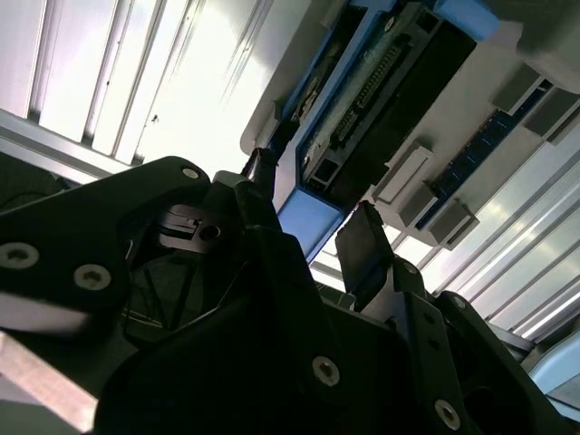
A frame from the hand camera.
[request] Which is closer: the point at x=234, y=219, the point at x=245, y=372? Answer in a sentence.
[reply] It looks like the point at x=245, y=372 is nearer.
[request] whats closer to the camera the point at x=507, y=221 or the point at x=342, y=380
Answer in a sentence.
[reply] The nearer one is the point at x=342, y=380.
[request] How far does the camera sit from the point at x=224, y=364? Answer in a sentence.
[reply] It's 0.065 m away.
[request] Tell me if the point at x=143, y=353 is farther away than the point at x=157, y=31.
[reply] No.
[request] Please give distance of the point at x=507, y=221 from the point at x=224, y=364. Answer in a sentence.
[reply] The distance is about 0.345 m.
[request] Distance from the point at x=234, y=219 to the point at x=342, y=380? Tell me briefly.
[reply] approx 0.056 m
